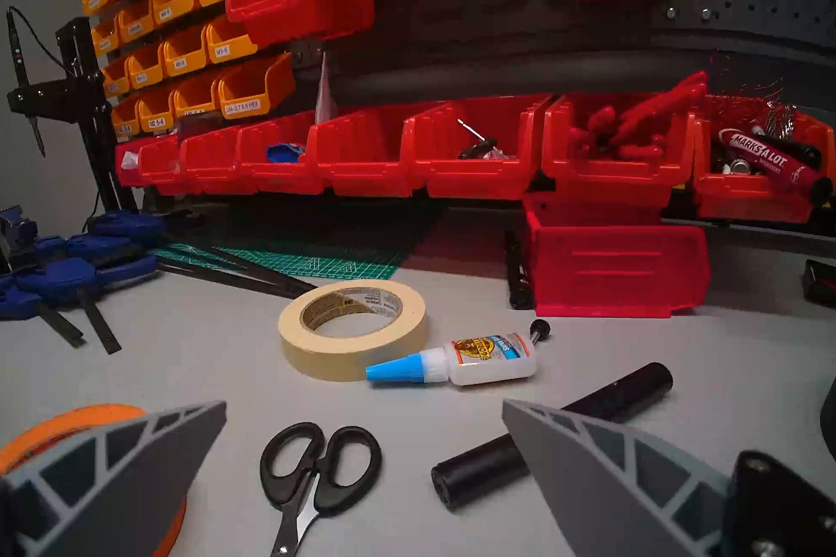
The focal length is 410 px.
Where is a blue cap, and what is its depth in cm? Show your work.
Location: (407, 369)
Opposite edges: (366, 367), (423, 367)
Apparent size = 423 − 366 = 57 px
True size ≈ 3.7 cm
Distance from the camera = focal length × true size / apparent size = 410 × 3.7 / 57 = 26.6 cm
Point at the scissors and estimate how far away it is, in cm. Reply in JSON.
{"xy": [309, 493], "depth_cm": 20.4}
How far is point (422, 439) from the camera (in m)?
0.230
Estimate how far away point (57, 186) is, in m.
1.563
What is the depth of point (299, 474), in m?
0.209
